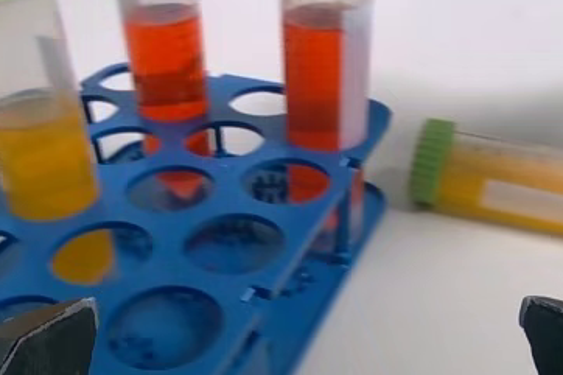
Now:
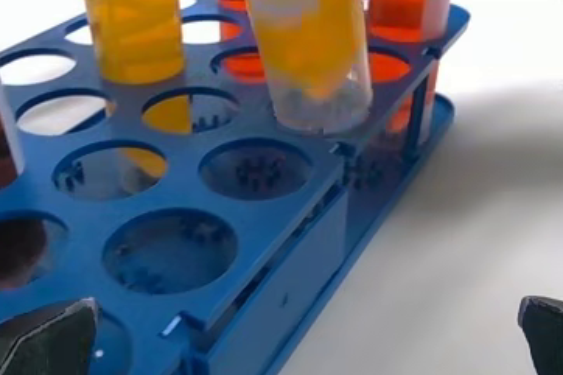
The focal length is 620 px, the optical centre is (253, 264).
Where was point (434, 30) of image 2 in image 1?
[353, 137]
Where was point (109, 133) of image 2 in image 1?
[14, 287]
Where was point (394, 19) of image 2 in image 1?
[311, 126]
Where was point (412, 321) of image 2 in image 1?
out of view
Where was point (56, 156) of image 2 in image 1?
out of view
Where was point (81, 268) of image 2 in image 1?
out of view
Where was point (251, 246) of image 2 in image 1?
out of view
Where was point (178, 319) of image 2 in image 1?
out of view
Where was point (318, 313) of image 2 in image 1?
out of view
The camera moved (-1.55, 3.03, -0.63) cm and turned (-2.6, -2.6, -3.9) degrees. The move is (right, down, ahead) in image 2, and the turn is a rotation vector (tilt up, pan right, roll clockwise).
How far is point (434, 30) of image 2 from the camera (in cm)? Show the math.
Match in image 1: (353, 137)
Lens distortion: small
Without the rotation = (353, 137) rotated by (2.6, 2.6, 3.9) degrees = (393, 114)
Parallax in y = 114 - 30 = 84 px
Pixels from centre = 114 - 264 = -150 px
Depth = (focal length * move down - pixels from centre * move ahead) / parallax = (620 * 3.03 - (-150) * (-0.63)) / 84 = (1878.6 - 94.5) / 84 = 1784.1 / 84 = 21.2 cm
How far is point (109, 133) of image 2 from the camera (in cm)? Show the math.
Match in image 1: (14, 287)
Lens distortion: small
Without the rotation = (14, 287) rotated by (2.6, 2.6, 3.9) degrees = (46, 244)
Parallax in y = 244 - 133 = 111 px
Pixels from centre = 244 - 264 = -20 px
Depth = (focal length * move down - pixels from centre * move ahead) / parallax = (620 * 3.03 - (-20) * (-0.63)) / 111 = (1878.6 - 12.6) / 111 = 1866 / 111 = 16.8 cm
